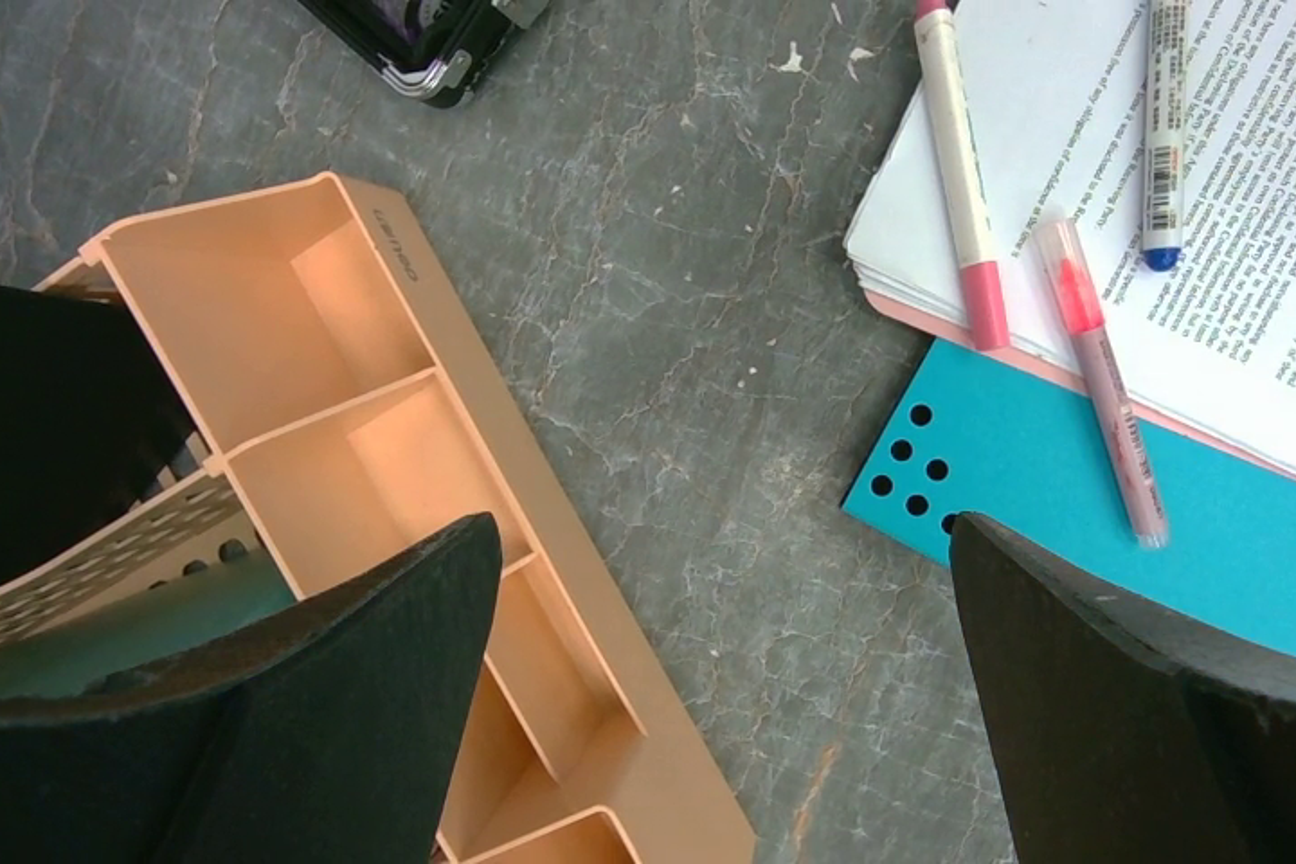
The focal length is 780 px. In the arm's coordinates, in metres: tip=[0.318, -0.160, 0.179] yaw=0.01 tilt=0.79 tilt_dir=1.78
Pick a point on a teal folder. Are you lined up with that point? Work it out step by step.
Teal folder: pixel (1291, 567)
Where the gripper would land if lowered vertically: (809, 433)
Gap right in the picture ≈ 0.173 m
Gap up in the picture ≈ -0.044 m
Picture right, in the arm's axes = (cos(yaw), sin(yaw)) = (cos(0.01), sin(0.01)) = (1.000, 0.010)
Picture up, in the arm's axes = (-sin(yaw), cos(yaw)) = (-0.010, 1.000)
Move = gap right × picture right + gap up × picture up = 0.173 × (1.000, 0.010) + (-0.044) × (-0.010, 1.000) = (0.173, -0.042) m
Target = tip + move = (0.318, -0.160) + (0.173, -0.042) = (0.491, -0.202) m
Distance to move = √(0.173² + (-0.042)²) = 0.178 m
Lined up (within 0.02 m)? 0.178 ≥ 0.02, so no
